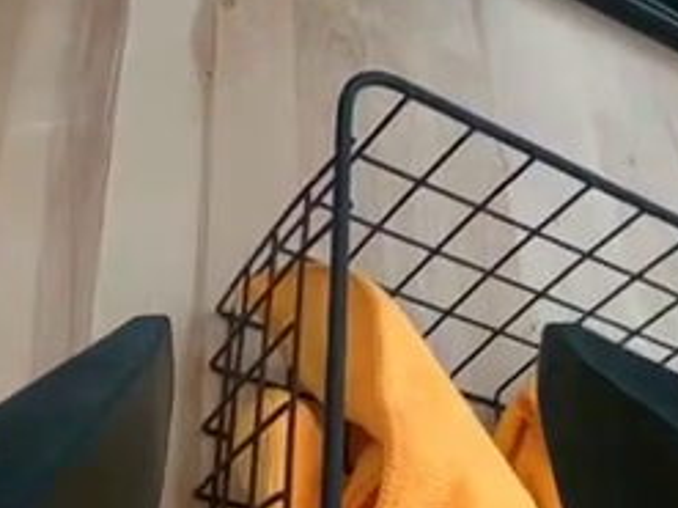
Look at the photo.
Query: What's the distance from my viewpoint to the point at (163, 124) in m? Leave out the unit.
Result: 0.391
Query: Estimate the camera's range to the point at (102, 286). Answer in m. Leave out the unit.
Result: 0.338
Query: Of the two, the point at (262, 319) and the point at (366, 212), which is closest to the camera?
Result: point at (262, 319)
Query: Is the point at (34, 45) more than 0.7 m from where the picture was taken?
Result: no
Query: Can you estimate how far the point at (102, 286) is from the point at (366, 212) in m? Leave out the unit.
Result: 0.148
